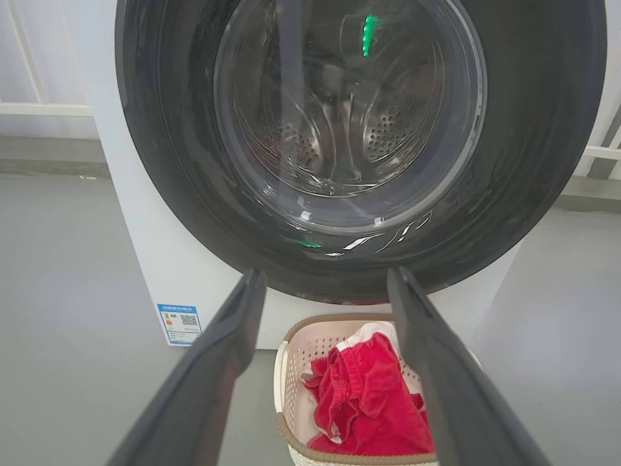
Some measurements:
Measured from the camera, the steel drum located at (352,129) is 43 cm away.
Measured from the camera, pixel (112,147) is 42 cm away.
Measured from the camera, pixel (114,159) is 43 cm away.
